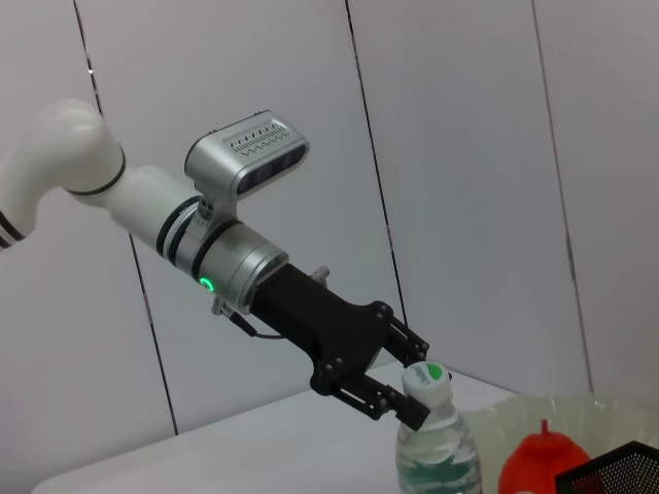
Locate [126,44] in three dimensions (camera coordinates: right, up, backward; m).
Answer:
(-0.290, 0.280, -0.865)

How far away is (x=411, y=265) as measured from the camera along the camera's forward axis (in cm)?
98.9

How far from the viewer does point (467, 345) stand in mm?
897

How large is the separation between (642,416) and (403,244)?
47.7 centimetres

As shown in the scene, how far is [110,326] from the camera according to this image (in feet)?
2.879

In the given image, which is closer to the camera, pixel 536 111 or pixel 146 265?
pixel 536 111

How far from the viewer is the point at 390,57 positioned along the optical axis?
0.901 metres

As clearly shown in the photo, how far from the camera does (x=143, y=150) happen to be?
0.880 metres

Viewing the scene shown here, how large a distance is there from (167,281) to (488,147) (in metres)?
0.484

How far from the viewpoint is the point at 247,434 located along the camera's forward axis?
33.61 inches

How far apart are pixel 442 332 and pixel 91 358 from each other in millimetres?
508

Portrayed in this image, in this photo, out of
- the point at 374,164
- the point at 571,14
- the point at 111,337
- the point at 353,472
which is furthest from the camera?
the point at 374,164

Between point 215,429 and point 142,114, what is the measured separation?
45.8 cm

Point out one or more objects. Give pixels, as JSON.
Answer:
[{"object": "bottle", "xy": [438, 451]}]

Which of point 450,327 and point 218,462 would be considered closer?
point 218,462

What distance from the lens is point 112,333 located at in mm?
879

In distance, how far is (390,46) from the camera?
895 mm

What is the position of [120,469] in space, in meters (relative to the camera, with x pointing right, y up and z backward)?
(-0.282, -0.289, -0.822)
